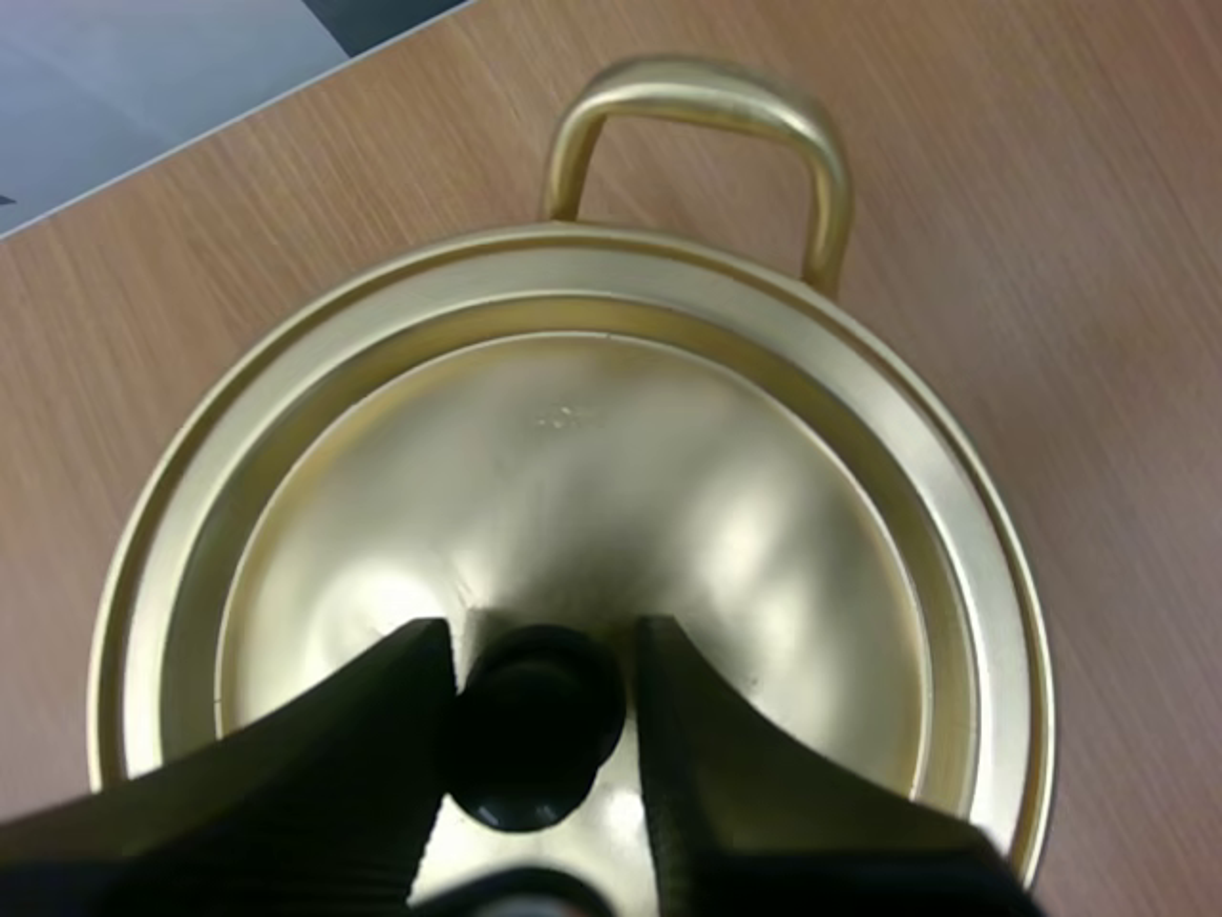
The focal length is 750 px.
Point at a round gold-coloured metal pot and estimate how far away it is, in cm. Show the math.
Position in the image: (566, 421)
Edge pixels: (202, 403), (992, 484)
Span in pixels = sqrt((992 - 202)^2 + (484 - 403)^2) = 794 px
Real span: about 14.6 cm
Distance from the camera = focal length * real span / span in pixels = 750 * 14.6 / 794 = 13.8 cm
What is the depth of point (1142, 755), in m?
0.19
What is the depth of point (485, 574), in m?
0.15
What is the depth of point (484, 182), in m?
0.21
